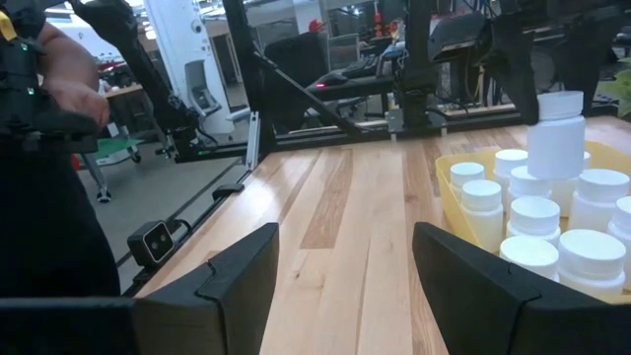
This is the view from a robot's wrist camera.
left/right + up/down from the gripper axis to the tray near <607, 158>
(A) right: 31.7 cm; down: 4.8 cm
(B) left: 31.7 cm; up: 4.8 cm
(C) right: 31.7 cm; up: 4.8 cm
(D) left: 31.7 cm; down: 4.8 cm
A
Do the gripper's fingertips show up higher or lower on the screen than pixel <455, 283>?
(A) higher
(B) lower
A
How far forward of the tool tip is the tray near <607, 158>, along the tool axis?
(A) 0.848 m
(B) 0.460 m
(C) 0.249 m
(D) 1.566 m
C
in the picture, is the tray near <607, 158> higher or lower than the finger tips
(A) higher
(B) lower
A
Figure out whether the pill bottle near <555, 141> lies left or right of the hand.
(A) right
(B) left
A
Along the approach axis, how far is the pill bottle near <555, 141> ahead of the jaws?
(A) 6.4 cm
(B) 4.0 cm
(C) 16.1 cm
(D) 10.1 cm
C
